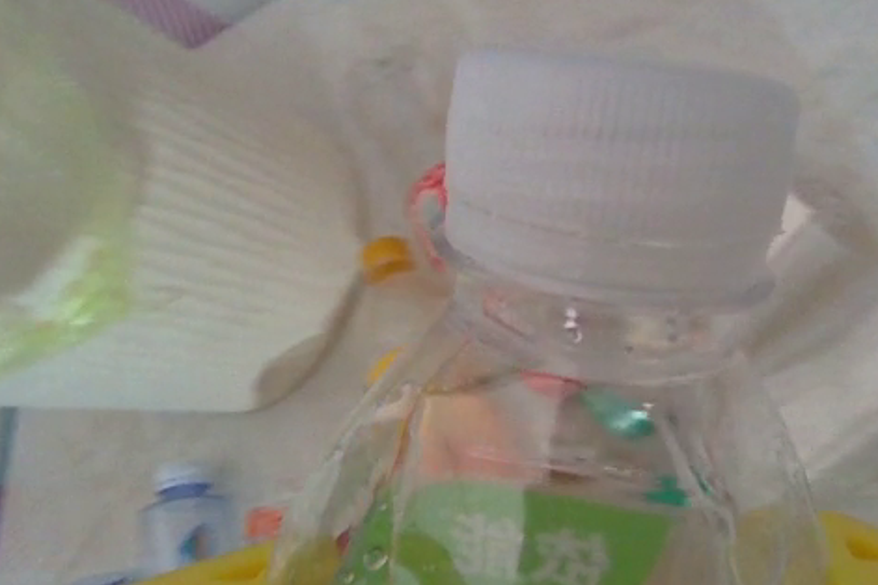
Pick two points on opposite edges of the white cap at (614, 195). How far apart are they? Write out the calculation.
True span ≈ 2.7 cm
Opposite edges: (603, 298), (629, 61)
Span in pixels = √((629 - 603)² + (298 - 61)²) = 238 px
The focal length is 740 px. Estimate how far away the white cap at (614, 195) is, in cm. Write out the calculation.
Depth = focal length × true span / span in pixels = 740 × 2.7 / 238 = 8.4 cm
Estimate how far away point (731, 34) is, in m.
0.372
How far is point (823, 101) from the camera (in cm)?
33.8
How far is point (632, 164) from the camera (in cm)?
8.1
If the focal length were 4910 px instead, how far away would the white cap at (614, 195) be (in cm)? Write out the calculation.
Depth = focal length × true span / span in pixels = 4910 × 2.7 / 238 = 55.7 cm
